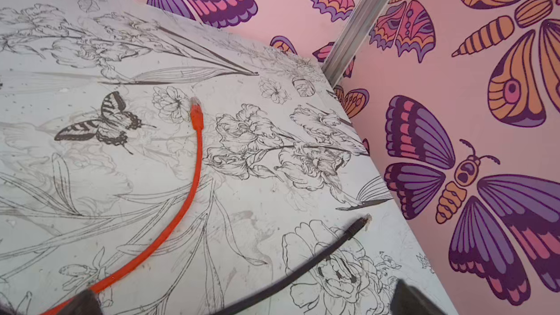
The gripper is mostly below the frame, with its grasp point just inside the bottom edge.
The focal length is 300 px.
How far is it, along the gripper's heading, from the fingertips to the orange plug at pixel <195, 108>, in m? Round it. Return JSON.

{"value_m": 0.27}

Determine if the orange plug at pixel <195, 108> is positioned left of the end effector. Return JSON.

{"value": true}

